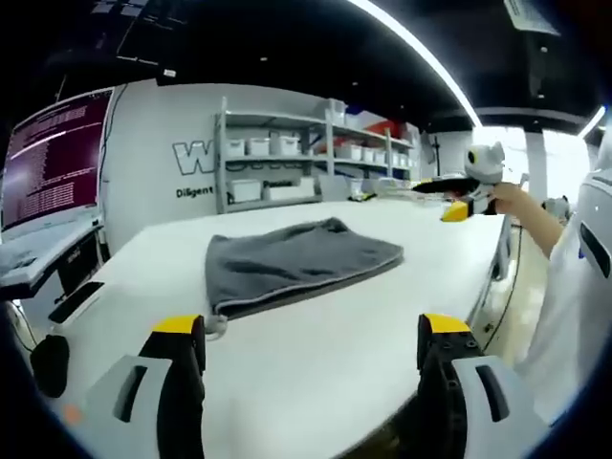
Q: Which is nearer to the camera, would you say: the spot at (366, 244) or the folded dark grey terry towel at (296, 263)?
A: folded dark grey terry towel at (296, 263)
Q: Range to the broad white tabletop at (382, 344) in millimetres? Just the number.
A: 160
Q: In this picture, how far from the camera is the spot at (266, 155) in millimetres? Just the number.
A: 2412
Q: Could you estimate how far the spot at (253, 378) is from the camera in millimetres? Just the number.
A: 127
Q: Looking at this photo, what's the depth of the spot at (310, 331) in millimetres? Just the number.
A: 190
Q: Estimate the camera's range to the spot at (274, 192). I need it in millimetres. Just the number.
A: 2695
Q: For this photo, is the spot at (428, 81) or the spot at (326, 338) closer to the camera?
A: spot at (326, 338)
